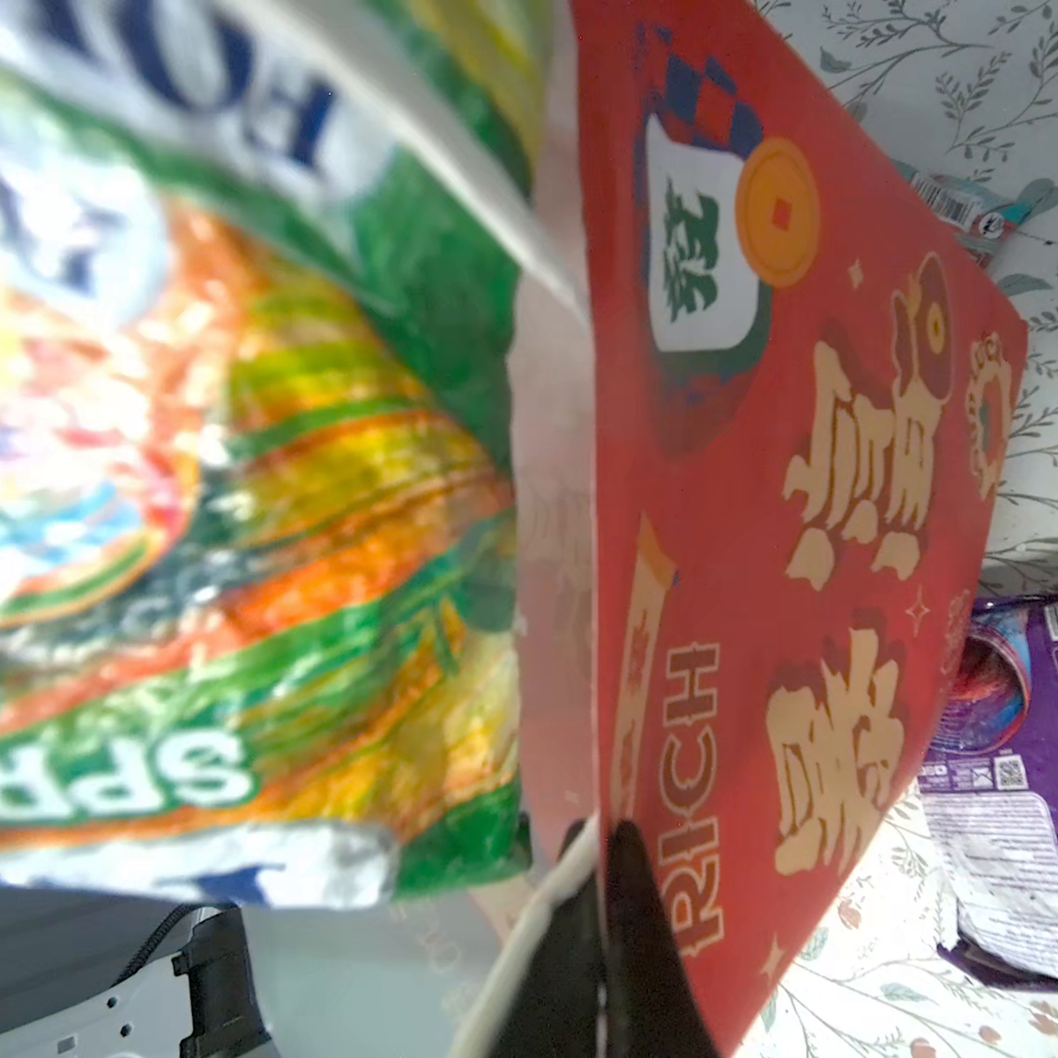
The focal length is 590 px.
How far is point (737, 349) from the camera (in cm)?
10.1
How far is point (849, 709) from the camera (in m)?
0.144
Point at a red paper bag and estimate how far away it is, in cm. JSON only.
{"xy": [809, 343], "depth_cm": 11.8}
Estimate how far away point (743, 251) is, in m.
0.100
